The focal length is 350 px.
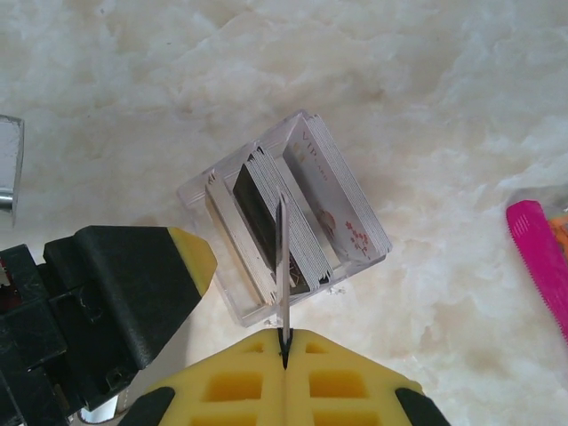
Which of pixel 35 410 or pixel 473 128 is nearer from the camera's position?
pixel 35 410

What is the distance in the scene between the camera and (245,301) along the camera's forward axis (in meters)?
0.269

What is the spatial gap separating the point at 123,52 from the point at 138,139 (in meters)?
0.078

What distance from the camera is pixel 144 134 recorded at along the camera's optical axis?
29.1 cm

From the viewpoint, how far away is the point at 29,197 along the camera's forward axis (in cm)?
29.8

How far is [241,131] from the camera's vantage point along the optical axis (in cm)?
28.2

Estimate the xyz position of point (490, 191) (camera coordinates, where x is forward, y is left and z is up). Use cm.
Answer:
(25.7, -15.3, 1.6)

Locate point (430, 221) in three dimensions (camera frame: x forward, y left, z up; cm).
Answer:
(26.0, -10.9, -0.6)

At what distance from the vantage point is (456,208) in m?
0.258

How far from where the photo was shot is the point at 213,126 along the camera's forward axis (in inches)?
11.23

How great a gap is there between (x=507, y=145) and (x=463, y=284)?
108 mm

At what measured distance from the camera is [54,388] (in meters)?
0.122

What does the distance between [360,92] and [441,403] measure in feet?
0.783

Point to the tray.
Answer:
(200,191)

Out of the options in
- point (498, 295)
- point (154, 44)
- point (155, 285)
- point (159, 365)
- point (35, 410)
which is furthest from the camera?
point (154, 44)

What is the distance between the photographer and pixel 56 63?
1.005 ft

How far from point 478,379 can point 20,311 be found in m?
0.276

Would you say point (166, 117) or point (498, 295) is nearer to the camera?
point (498, 295)
